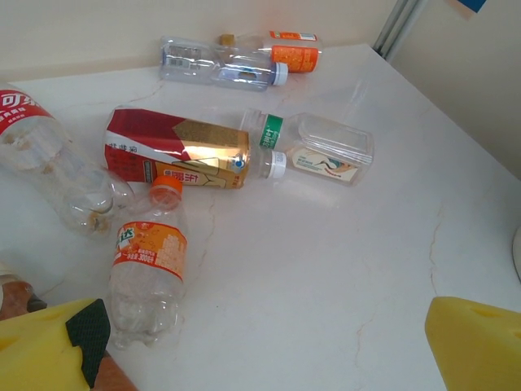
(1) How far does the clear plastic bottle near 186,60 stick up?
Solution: About 5.2 cm.
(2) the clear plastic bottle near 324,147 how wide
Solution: About 6.7 cm.
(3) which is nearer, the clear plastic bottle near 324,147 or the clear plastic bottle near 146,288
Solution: The clear plastic bottle near 146,288.
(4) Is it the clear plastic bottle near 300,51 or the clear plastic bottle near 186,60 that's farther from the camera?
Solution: The clear plastic bottle near 300,51.
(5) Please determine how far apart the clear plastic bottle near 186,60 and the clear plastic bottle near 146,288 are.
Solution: About 31.2 cm.
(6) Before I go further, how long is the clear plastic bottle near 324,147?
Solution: About 15.8 cm.
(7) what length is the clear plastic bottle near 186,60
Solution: About 17.4 cm.
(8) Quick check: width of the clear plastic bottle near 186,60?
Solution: About 5.4 cm.
